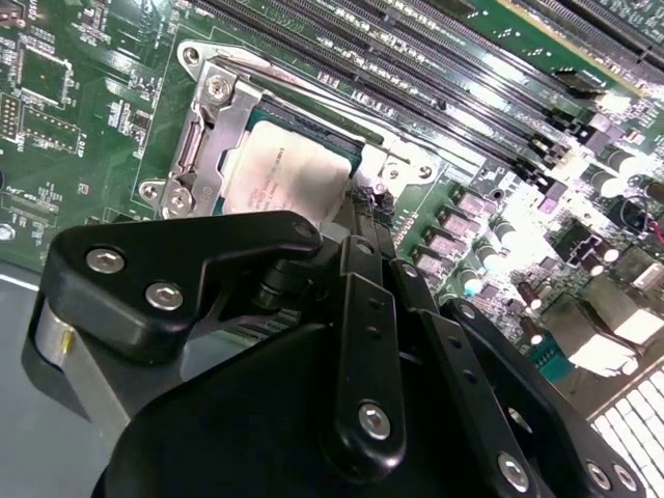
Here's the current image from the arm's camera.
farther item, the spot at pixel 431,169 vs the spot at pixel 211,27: the spot at pixel 431,169
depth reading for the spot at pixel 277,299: 107 mm
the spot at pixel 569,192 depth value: 165 mm
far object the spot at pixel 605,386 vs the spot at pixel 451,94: the spot at pixel 605,386
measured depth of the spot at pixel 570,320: 181 mm
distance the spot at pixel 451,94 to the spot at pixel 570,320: 113 mm
